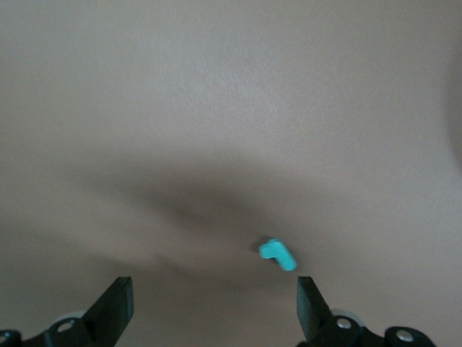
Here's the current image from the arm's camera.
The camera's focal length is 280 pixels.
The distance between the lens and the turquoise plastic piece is 7.8 inches.
